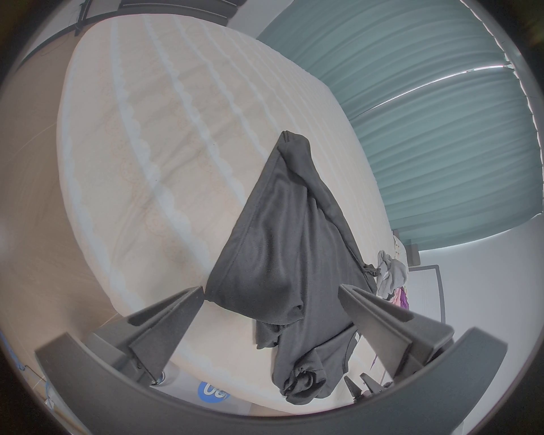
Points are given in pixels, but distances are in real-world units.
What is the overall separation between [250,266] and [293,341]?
0.126 metres

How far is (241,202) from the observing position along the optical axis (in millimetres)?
170

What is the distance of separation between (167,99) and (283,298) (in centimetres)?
25.9

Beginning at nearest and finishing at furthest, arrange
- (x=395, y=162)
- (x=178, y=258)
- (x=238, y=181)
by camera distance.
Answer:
(x=178, y=258), (x=238, y=181), (x=395, y=162)

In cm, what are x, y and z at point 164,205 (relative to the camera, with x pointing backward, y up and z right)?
(-11.4, 1.1, -9.6)

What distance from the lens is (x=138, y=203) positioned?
9.9cm

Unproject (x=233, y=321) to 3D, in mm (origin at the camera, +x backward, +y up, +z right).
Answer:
(-130, -108, -40)

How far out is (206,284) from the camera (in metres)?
0.120

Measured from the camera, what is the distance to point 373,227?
590mm

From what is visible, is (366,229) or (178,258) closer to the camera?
(178,258)

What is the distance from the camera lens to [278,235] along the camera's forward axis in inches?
7.08

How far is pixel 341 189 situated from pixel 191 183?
37.9 centimetres

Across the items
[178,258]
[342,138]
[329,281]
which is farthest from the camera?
[342,138]

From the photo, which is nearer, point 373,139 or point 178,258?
point 178,258

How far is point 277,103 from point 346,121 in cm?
88.4

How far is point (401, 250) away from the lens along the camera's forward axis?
3.415 ft

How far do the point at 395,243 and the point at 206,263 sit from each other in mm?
1590

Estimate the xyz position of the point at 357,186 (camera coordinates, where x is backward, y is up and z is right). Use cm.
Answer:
(-52.8, 12.3, 34.3)

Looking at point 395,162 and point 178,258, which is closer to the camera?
point 178,258

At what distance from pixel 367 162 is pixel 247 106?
114.5 centimetres

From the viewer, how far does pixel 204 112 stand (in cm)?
15.7

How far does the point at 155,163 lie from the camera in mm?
112

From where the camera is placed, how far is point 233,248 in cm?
14.6
